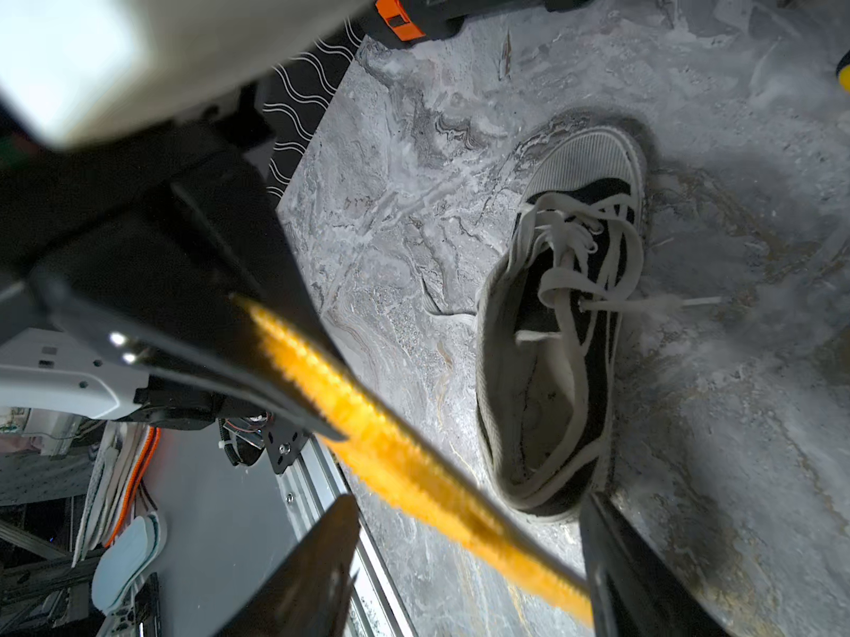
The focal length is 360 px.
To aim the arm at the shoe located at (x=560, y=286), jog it 0.042 m to the right and 0.019 m up.
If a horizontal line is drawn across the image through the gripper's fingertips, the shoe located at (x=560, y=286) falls above it.
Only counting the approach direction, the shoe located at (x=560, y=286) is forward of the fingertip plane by 0.101 m.
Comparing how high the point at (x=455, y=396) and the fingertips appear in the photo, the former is higher.
